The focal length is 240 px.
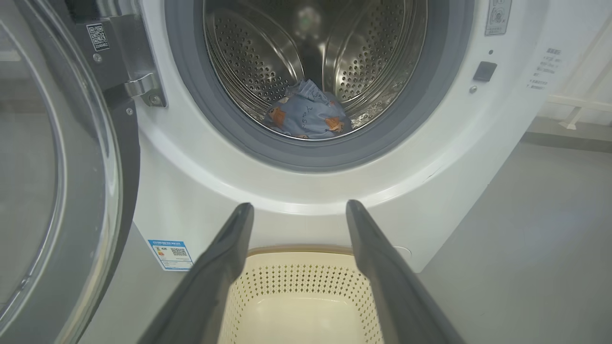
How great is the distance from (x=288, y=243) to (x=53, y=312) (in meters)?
0.32

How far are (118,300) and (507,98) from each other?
721 mm

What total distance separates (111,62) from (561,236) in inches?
43.75

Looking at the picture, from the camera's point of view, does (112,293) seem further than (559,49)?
Yes

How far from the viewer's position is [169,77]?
9.91 inches

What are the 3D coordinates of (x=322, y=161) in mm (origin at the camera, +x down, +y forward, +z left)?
(-15, 340, -25)

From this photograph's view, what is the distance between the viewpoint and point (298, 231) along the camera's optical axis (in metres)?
0.41

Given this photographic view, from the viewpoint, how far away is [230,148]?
0.32 m

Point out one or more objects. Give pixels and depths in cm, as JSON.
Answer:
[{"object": "machine", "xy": [300, 206], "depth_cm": 38.4}, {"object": "door", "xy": [56, 167], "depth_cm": 16.1}, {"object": "clothes", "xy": [308, 115], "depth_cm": 42.7}]

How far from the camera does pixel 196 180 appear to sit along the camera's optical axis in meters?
0.32

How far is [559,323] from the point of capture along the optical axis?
1.549 ft

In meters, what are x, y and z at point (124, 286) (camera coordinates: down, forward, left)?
(0.234, 0.466, 0.370)

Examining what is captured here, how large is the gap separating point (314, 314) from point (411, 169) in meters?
0.34

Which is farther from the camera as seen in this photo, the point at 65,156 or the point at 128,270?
the point at 128,270

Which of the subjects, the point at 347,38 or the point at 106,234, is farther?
the point at 347,38

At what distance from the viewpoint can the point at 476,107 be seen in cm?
29.1

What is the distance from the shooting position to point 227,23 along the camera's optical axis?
0.47 metres

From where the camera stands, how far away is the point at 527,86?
259mm
